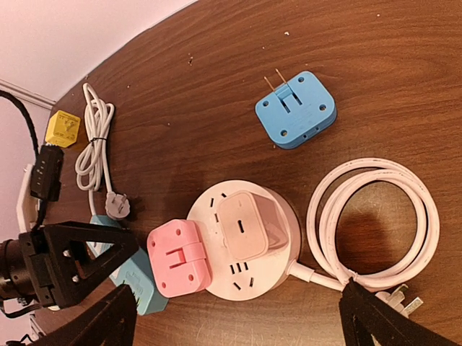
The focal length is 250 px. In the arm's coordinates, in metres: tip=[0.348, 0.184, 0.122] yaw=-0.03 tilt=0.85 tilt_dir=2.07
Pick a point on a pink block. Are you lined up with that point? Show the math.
Pink block: at (175, 248)
Spot straight below the gripper: (301, 272)
Offset right in the picture ~ -0.098 m
Offset up in the picture ~ 0.020 m
Picture right, in the arm's axes = (cos(yaw), sin(yaw)) = (cos(-0.03), sin(-0.03)) = (1.000, -0.030)
Picture up, in the arm's axes = (-sin(yaw), cos(yaw)) = (0.030, 1.000)
Move = offset right * picture right + offset up * picture up = -0.098 * (1.000, -0.030) + 0.020 * (0.030, 1.000) = (-0.097, 0.023) m
New position = tip + move = (0.348, 0.184) + (-0.097, 0.023) = (0.251, 0.207) m
Length of the move = sqrt((-0.097)**2 + 0.023**2) = 0.100 m
Lined up (within 0.02 m)? 0.100 >= 0.02, so no
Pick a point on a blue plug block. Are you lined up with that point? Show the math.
Blue plug block: at (299, 109)
Spot straight below the gripper: (301, 272)
Offset right in the picture ~ 0.010 m
Offset up in the picture ~ 0.133 m
Picture right, in the arm's axes = (cos(yaw), sin(yaw)) = (cos(-0.03), sin(-0.03)) = (1.000, -0.030)
Picture up, in the arm's axes = (-sin(yaw), cos(yaw)) = (0.030, 1.000)
Move = offset right * picture right + offset up * picture up = 0.010 * (1.000, -0.030) + 0.133 * (0.030, 1.000) = (0.014, 0.133) m
New position = tip + move = (0.348, 0.184) + (0.014, 0.133) = (0.362, 0.317) m
Length of the move = sqrt(0.014**2 + 0.133**2) = 0.134 m
Lined up (within 0.02 m)? 0.134 >= 0.02, so no
